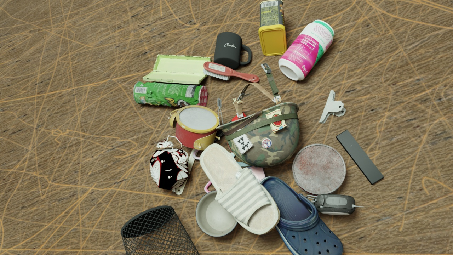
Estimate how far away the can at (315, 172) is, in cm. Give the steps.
Opposite edges: (292, 169), (346, 169)
Physical size across the line of sight ≈ 13.8 cm
Size in pixels = 346 - 292 = 54 px
Focal length ≈ 320 px
Depth = focal length × physical size / size in pixels = 320 × 13.8 / 54 = 81.8 cm
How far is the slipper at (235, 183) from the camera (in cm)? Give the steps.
Opposite edges: (201, 152), (275, 226)
Physical size across the line of sight ≈ 25.7 cm
Size in pixels = √((275 - 201)² + (226 - 152)²) = 105 px
Depth = focal length × physical size / size in pixels = 320 × 25.7 / 105 = 78.3 cm
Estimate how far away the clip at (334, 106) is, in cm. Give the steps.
Opposite edges: (333, 90), (321, 123)
Physical size across the line of sight ≈ 9.7 cm
Size in pixels = √((333 - 321)² + (123 - 90)²) = 35 px
Depth = focal length × physical size / size in pixels = 320 × 9.7 / 35 = 88.7 cm
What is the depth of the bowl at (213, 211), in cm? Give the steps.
Opposite edges: (201, 197), (226, 234)
Physical size across the line of sight ≈ 11.7 cm
Size in pixels = √((226 - 201)² + (234 - 197)²) = 45 px
Depth = focal length × physical size / size in pixels = 320 × 11.7 / 45 = 83.2 cm
